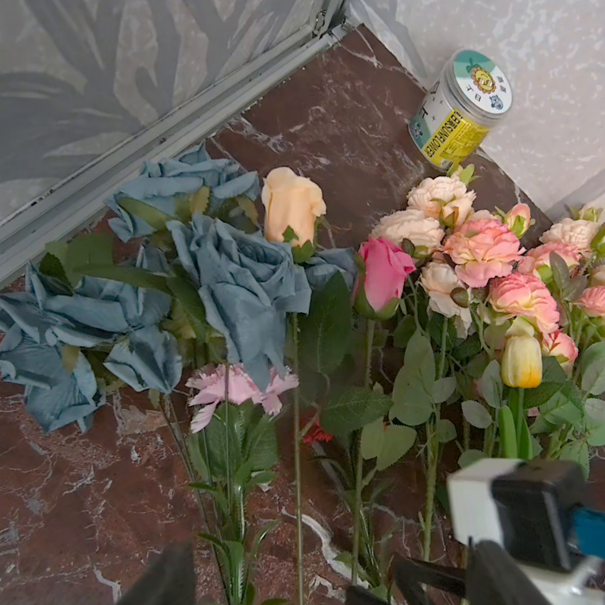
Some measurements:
Should the operator aim the camera further right or left to frame the pink rosebud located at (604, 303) in the middle? Answer: right
Which way should the camera pan to bring the pink rosebud to the centre of the view, right or left? Answer: right
